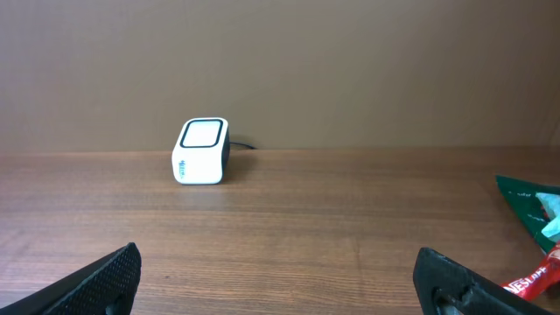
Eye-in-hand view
TCP lateral offset to the red stick sachet at pixel column 528, row 287 - right by 9.5 inches
fingertips to the red stick sachet at pixel column 528, row 287 along approach axis - 5.0 inches
the red stick sachet at pixel column 528, row 287 vertical offset from gripper line, tool frame - down by 6.2 inches
